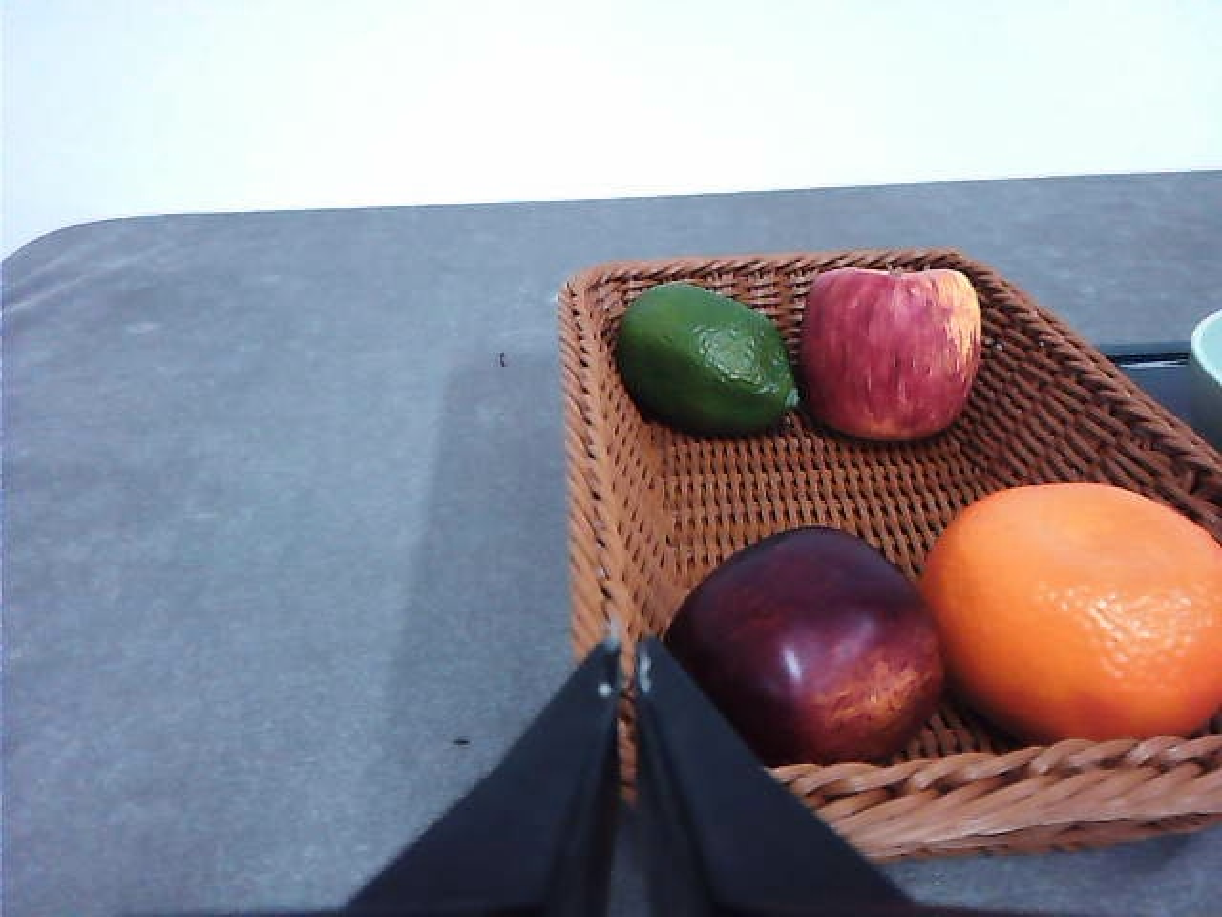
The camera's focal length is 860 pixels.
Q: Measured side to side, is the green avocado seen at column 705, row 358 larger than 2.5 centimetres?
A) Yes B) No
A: A)
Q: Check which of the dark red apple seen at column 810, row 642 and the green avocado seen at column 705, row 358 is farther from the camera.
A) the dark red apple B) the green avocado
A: B)
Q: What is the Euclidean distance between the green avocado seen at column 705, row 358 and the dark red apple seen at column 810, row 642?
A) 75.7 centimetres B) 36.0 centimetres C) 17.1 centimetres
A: C)
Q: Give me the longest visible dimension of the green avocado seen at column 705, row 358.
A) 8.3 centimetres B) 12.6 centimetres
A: A)
